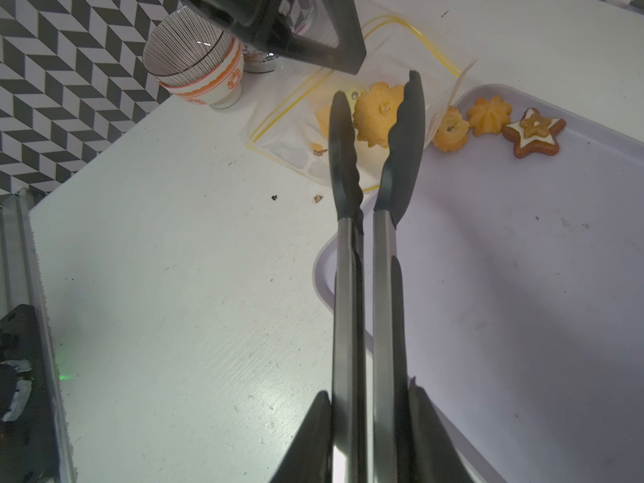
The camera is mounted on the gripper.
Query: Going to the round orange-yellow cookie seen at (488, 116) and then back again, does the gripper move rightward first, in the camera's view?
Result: yes
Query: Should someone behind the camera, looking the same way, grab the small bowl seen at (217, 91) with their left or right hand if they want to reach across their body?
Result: right
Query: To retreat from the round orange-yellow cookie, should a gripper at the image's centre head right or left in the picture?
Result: left
